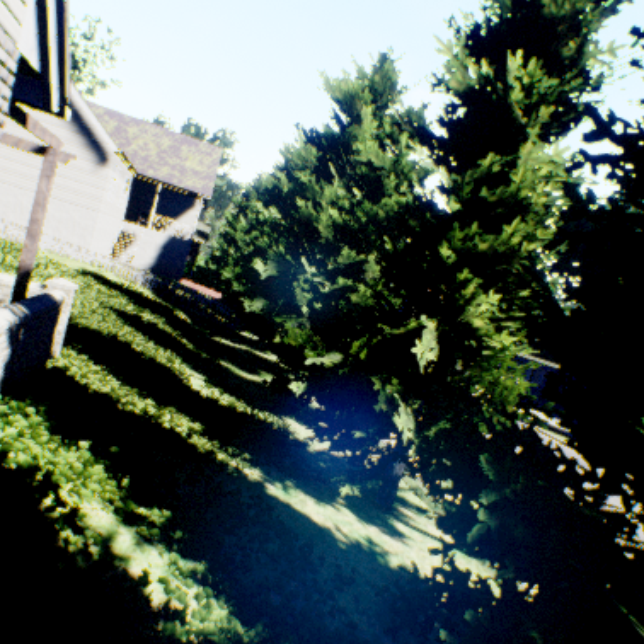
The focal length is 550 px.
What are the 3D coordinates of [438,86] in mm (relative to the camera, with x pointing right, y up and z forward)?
(2154, 4328, 10341)

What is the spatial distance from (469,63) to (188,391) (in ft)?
31.0

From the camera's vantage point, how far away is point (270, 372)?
21.0 m

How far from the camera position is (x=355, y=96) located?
1955 cm

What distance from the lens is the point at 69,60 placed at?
5.85 m

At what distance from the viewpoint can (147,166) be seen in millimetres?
39328

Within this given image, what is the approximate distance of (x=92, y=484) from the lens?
17.2ft

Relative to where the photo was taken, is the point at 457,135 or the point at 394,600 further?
the point at 457,135

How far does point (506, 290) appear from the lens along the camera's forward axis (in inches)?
377

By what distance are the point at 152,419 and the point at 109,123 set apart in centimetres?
3768

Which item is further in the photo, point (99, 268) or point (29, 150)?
point (99, 268)

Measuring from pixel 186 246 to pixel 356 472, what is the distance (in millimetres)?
33445

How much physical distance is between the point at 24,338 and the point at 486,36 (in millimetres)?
8702

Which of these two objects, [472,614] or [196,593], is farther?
[196,593]

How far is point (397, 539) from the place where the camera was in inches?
359

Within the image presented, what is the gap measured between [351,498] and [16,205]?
85.0 ft

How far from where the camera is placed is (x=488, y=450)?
4.16 meters

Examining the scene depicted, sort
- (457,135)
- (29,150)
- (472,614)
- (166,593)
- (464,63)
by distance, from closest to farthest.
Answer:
1. (472,614)
2. (166,593)
3. (29,150)
4. (464,63)
5. (457,135)

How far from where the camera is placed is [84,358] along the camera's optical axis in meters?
11.7

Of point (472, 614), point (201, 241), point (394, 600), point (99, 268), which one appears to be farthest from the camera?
point (201, 241)

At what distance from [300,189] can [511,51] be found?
1072cm

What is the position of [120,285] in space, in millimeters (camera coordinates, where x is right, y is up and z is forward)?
(-9547, 1661, 25799)

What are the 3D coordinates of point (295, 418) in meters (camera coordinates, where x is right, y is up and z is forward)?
(-0.75, -2.76, 15.26)
